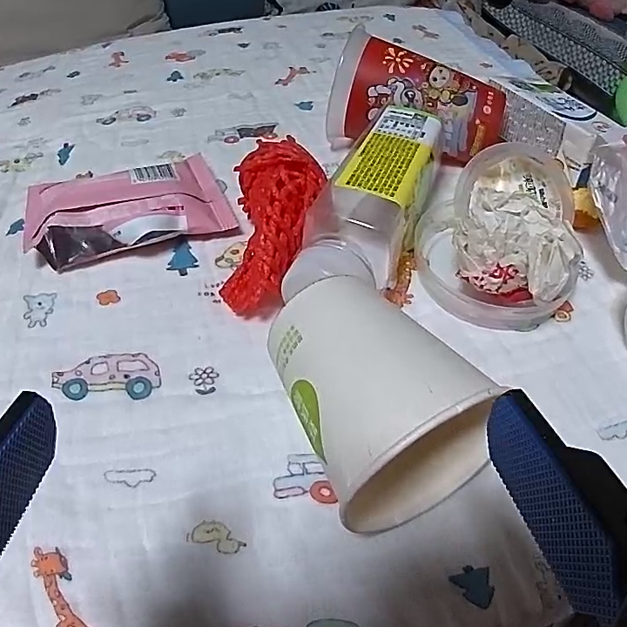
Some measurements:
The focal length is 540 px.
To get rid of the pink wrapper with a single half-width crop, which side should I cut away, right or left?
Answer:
Left.
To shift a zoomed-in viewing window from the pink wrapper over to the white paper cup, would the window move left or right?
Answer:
Right.
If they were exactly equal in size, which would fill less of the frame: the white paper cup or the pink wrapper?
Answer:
The pink wrapper.
